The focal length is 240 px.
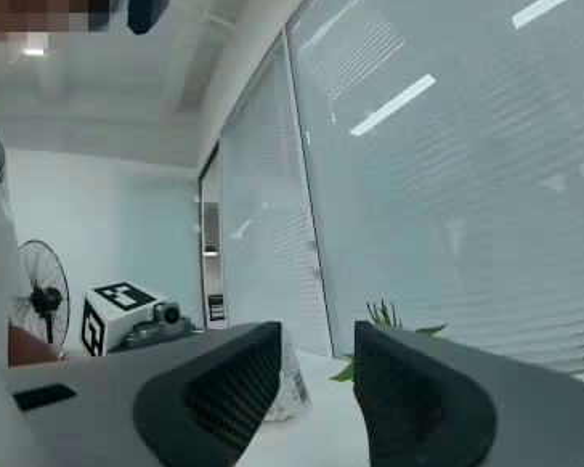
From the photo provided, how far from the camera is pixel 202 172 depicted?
2379 millimetres

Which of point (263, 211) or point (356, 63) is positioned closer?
point (356, 63)

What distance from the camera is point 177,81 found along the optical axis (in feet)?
7.138

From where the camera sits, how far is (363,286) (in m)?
0.633

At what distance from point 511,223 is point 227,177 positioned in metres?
1.621

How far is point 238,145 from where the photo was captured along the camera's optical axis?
1.499 meters

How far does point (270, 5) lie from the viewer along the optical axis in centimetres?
115.0

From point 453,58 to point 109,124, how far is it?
119.86 inches

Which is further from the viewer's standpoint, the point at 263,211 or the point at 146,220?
the point at 146,220

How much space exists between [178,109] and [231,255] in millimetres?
2157

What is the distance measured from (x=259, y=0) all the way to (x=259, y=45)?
1.843ft

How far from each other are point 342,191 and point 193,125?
265.9cm

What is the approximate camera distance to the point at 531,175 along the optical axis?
11.44 inches

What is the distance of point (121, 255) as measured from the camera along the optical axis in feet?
6.656

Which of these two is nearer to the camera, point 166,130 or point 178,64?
point 178,64

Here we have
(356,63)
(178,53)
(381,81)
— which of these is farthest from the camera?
(178,53)

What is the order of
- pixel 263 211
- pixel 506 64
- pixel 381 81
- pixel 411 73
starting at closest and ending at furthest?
pixel 506 64
pixel 411 73
pixel 381 81
pixel 263 211

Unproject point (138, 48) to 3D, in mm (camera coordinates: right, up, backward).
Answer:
(-1546, 1727, -1787)

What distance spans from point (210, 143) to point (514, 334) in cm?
229.5

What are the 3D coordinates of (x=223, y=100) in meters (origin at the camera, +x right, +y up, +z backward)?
(-0.583, 1.080, -1.802)

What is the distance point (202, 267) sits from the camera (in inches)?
93.45

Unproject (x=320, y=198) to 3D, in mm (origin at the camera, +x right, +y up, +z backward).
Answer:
(92, 115, -785)

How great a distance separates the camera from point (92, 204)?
1976 millimetres
